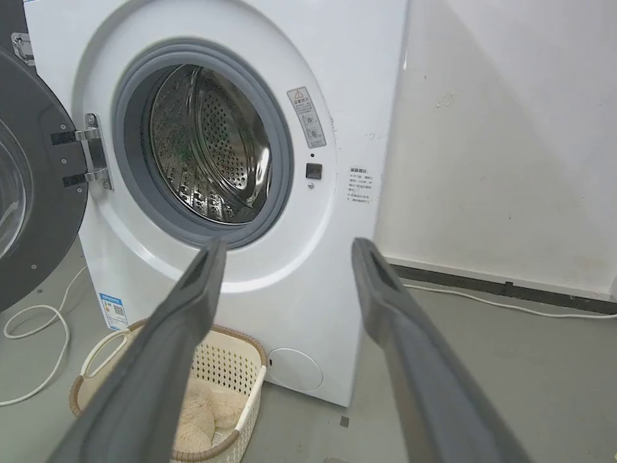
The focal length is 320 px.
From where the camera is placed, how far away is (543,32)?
72.1 centimetres

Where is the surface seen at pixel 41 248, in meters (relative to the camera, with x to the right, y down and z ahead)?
(-0.462, 0.030, 0.500)

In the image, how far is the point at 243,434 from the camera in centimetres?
48.0

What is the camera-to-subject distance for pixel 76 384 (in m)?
0.469

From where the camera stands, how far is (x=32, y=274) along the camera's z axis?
0.500 metres

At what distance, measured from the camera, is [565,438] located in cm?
61.3

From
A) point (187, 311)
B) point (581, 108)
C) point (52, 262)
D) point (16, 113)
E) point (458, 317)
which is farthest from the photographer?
point (458, 317)

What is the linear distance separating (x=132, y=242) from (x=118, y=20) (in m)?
0.384

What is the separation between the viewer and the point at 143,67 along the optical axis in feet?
1.501

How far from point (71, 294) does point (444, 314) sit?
43.77 inches

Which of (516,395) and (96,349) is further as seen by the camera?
(516,395)

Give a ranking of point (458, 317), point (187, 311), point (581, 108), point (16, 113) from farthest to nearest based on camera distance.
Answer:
point (458, 317) > point (581, 108) > point (16, 113) > point (187, 311)

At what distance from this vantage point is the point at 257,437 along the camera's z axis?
579mm

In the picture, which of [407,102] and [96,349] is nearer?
[96,349]

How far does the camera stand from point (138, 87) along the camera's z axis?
479mm

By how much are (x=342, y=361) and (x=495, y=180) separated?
25.39 inches

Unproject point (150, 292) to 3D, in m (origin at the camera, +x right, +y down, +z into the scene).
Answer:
(-0.333, 0.129, 0.639)

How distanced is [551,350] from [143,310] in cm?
97.6

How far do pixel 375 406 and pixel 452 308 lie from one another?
42.7 centimetres

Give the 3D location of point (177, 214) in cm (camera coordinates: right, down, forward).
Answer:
(-26.0, -3.5, 60.5)

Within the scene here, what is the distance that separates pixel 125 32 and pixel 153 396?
56.4 centimetres

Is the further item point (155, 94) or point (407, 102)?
point (407, 102)

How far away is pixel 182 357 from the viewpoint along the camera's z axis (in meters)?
0.073
